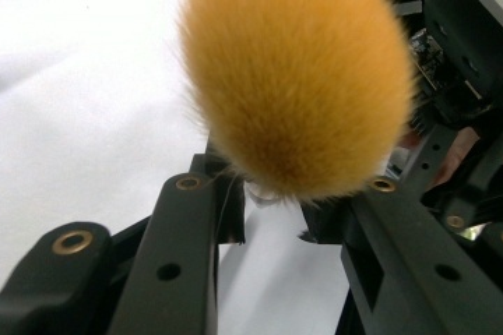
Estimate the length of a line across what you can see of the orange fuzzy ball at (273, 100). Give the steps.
Actual size ≈ 4.8 cm
Edges: (196, 100), (410, 100)
Size in pixels = 410 − 196 = 214 px
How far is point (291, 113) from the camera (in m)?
0.064
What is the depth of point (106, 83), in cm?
21.9
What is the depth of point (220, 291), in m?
0.188
